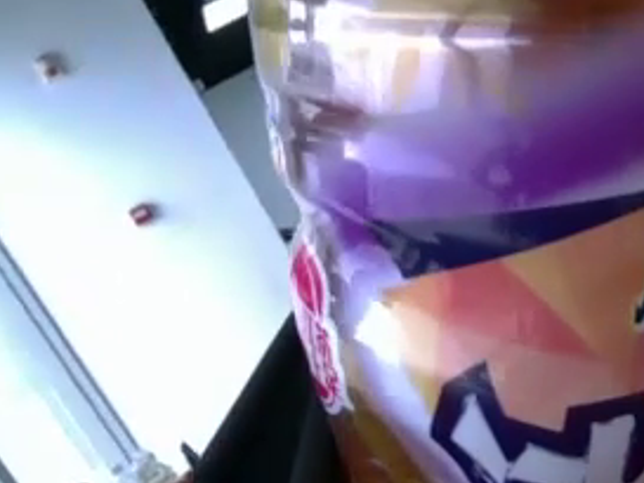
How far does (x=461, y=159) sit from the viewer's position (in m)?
0.06

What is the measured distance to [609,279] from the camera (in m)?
0.06

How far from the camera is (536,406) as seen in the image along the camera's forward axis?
0.228ft

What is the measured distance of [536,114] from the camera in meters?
0.06

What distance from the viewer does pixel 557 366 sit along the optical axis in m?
0.07

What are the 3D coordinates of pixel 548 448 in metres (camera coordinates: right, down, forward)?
(0.022, 0.020, 0.071)

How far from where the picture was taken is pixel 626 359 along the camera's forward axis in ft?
0.22

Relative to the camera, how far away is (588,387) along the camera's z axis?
0.07 metres

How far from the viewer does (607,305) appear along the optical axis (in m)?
0.07

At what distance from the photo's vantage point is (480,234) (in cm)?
6.6

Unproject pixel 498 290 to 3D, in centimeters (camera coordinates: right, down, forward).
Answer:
(1.6, 0.4, 6.7)
